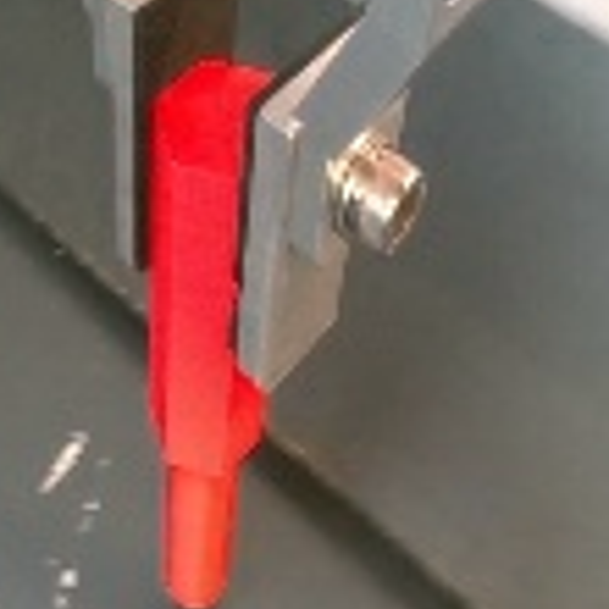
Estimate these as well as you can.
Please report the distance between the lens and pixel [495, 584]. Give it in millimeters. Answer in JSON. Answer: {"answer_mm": 207}
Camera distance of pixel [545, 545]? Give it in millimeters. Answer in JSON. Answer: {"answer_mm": 204}
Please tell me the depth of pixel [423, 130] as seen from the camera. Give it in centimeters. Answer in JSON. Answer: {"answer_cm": 22.4}
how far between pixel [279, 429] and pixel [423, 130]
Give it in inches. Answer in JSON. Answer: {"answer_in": 2.6}
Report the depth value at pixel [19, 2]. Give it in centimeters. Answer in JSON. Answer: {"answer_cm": 27.2}
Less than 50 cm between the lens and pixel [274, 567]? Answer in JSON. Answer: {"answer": true}
